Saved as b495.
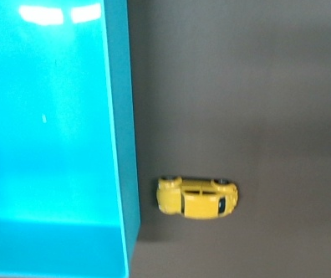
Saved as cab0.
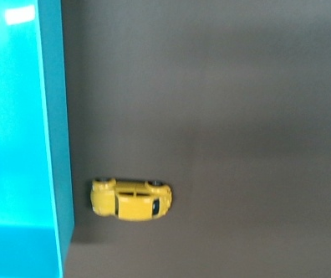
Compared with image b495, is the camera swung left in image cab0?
No
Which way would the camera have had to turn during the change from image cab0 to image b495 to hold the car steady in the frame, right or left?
Right
